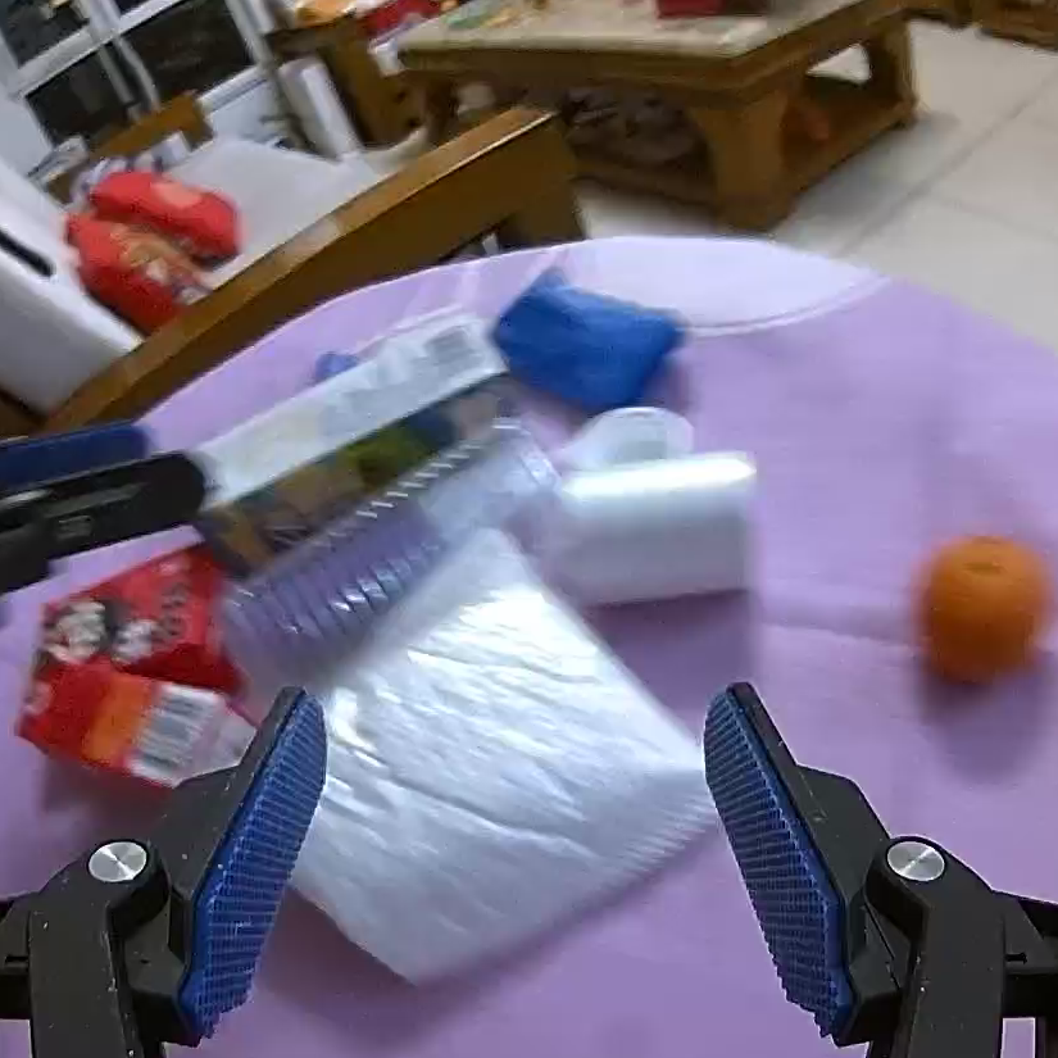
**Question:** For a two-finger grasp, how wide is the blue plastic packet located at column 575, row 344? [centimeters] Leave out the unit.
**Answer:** 4.6

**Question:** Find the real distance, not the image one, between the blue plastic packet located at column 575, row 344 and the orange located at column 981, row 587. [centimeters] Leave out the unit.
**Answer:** 18.2

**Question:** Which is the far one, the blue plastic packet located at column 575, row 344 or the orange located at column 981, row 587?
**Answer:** blue plastic packet

